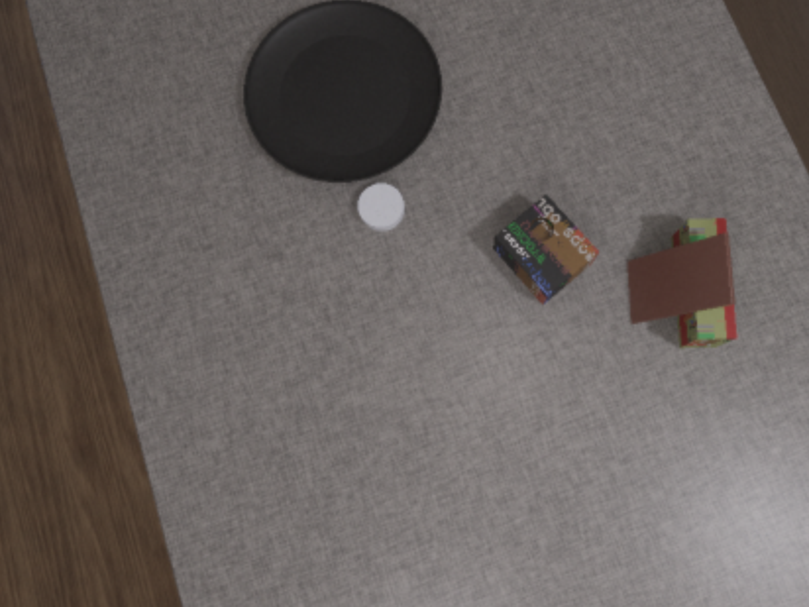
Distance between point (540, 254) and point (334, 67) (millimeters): 271 mm
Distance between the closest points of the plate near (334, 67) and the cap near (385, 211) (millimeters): 7 mm
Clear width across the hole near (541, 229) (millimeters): 21 mm
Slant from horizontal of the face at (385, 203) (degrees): 0°
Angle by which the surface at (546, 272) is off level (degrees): 0°
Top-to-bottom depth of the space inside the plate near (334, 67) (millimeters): 12 mm
